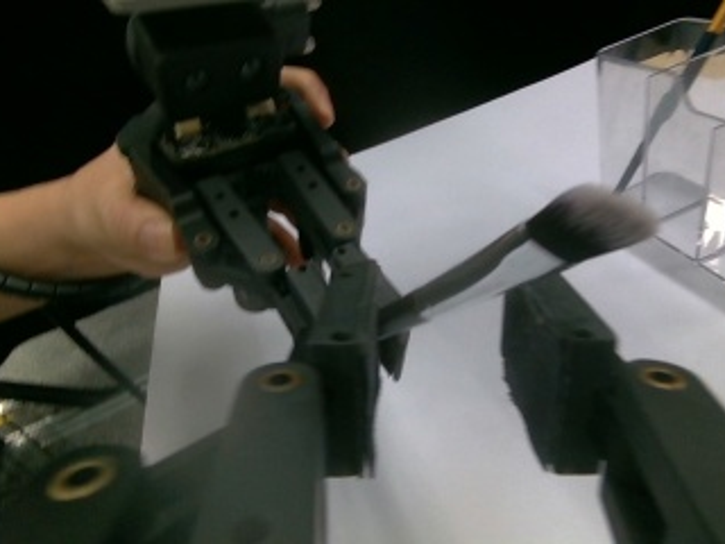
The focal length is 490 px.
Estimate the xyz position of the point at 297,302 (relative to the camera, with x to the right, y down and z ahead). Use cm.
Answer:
(-1.9, 0.9, 15.1)

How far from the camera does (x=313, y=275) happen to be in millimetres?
149

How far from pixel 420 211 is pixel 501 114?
0.17m

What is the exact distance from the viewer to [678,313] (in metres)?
0.23

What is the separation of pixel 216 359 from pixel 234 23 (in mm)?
215

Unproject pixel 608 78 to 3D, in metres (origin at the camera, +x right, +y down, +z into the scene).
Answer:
(0.134, -0.106, 0.258)

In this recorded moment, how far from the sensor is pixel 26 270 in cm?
24.8

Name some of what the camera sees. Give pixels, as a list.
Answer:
- makeup brush (510, 264)

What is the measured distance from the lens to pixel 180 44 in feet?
0.50

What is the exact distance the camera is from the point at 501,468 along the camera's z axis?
0.671ft

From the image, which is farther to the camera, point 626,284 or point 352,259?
point 626,284

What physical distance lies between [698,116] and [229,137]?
0.20 m

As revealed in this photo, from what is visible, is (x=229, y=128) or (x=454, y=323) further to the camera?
(x=454, y=323)

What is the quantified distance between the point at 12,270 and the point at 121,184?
9.8 cm

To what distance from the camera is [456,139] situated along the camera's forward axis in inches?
18.14

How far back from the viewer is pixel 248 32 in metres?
0.16

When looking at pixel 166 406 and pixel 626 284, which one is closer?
pixel 626 284

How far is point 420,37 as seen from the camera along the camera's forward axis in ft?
2.41
